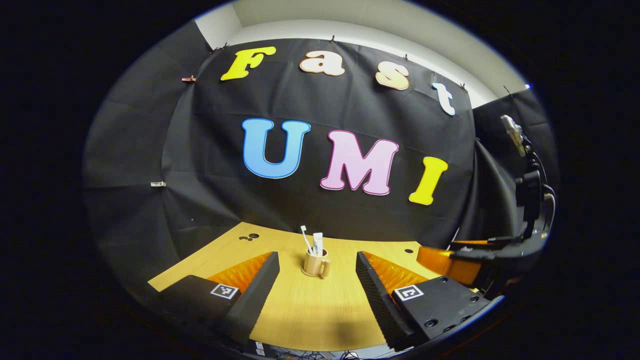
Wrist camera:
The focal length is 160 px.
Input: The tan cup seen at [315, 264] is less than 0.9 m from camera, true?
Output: Yes
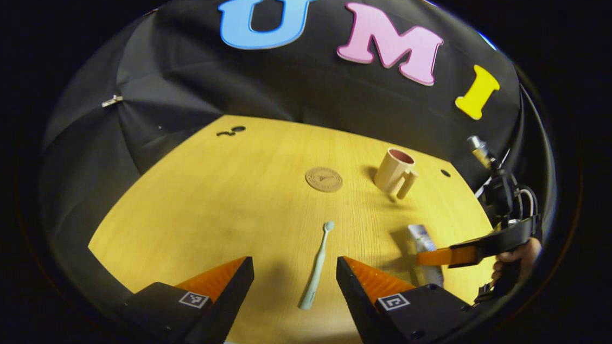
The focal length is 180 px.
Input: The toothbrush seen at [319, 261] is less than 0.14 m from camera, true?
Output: No
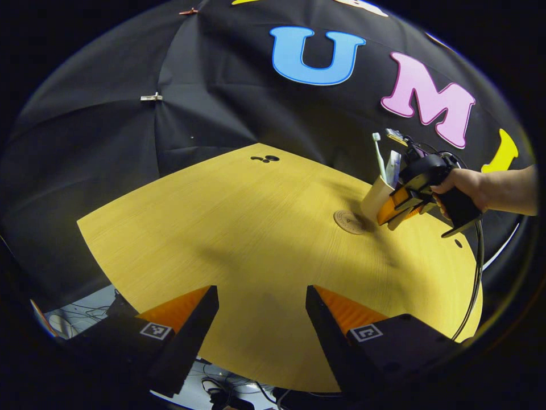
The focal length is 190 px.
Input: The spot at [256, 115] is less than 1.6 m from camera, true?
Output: Yes
